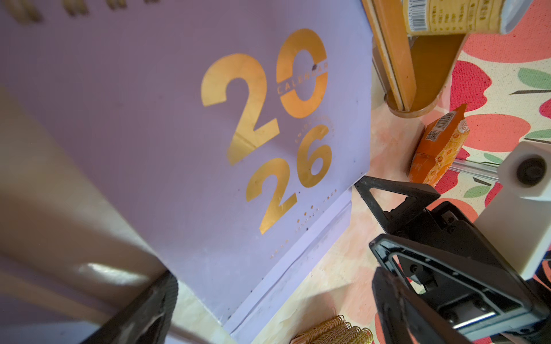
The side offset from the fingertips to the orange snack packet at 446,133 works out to 10in to the right.
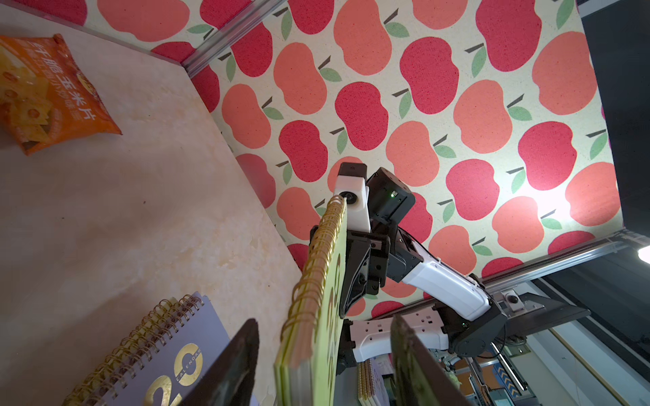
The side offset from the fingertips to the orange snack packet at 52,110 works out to 12in to the left.
